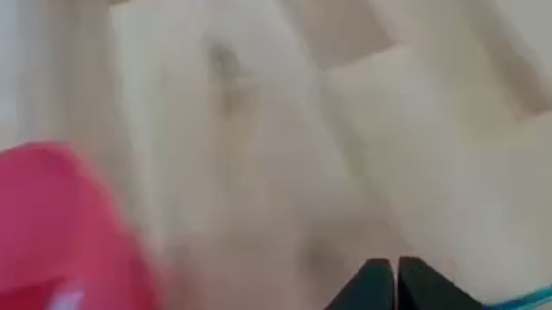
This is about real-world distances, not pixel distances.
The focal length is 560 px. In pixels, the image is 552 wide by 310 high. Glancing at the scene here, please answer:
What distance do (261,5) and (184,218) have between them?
0.405 ft

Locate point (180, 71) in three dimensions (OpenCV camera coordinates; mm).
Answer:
(-46, -41, 284)

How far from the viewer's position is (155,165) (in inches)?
10.03

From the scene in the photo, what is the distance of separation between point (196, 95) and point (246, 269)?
0.096 meters

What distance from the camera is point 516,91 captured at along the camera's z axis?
22.4 centimetres

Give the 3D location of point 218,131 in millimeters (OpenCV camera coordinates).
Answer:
(-25, -10, 256)

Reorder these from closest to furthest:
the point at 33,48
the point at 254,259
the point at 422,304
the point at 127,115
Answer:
the point at 422,304, the point at 254,259, the point at 127,115, the point at 33,48

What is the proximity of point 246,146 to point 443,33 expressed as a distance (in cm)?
10.4

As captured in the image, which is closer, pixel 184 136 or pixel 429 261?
pixel 429 261

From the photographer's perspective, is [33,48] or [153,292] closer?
[153,292]

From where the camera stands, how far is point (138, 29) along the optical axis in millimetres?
311

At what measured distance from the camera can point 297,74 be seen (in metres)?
0.262

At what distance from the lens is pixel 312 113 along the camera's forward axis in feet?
0.809

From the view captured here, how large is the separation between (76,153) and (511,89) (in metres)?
0.199

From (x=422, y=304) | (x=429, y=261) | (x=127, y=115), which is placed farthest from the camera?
(x=127, y=115)

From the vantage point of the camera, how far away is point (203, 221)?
23.1 cm

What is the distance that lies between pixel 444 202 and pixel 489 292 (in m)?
0.038

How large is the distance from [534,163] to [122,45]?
0.214m

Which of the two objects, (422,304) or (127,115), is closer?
(422,304)

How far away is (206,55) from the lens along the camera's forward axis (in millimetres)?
286

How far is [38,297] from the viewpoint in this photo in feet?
0.748

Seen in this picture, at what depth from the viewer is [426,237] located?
0.200 m

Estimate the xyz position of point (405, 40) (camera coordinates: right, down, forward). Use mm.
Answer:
(60, -53, 256)
